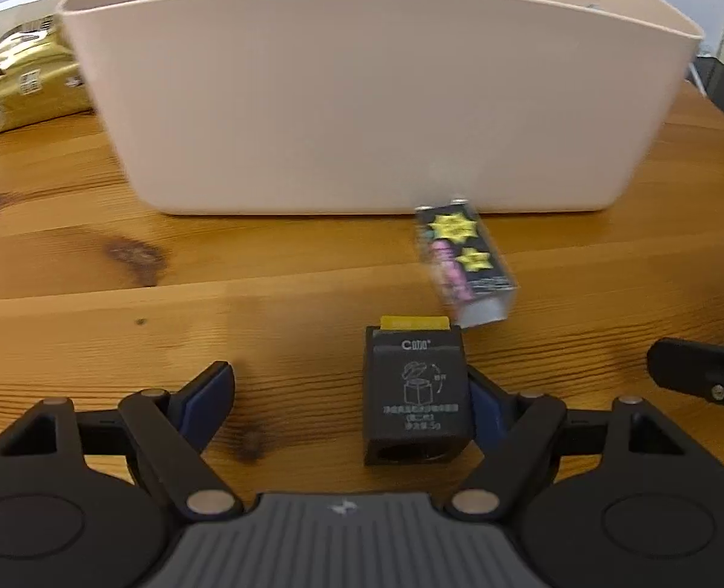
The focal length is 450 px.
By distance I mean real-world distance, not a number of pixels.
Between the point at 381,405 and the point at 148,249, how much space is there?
147 millimetres

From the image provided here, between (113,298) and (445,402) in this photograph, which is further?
(113,298)

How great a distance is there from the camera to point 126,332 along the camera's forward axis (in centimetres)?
17.9

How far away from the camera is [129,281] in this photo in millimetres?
196

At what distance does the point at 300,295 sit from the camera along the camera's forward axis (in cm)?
19.5

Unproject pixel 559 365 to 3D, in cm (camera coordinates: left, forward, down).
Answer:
(-8.4, 17.8, 3.1)

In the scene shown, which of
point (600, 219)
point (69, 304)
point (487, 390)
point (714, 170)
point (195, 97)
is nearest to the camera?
point (487, 390)

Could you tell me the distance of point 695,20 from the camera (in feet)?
1.666

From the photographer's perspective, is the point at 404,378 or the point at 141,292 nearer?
the point at 404,378

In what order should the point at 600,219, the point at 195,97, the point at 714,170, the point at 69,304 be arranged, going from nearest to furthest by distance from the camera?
1. the point at 195,97
2. the point at 69,304
3. the point at 600,219
4. the point at 714,170

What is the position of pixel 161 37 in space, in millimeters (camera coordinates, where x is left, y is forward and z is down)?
(68, 125, -87)

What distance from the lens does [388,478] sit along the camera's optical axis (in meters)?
0.150

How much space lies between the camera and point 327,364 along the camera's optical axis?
0.579 ft

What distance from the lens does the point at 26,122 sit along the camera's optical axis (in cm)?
27.8

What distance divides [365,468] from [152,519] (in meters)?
0.106

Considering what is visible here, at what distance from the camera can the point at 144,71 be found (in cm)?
13.7

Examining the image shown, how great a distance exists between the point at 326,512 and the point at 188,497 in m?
0.022

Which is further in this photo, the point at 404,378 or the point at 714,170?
the point at 714,170

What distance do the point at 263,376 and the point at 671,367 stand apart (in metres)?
0.155

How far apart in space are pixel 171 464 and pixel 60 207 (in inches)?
9.02

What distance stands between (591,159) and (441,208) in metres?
0.078

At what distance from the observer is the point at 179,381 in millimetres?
168

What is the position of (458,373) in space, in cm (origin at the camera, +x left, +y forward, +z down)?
(-3.0, 13.6, 2.5)
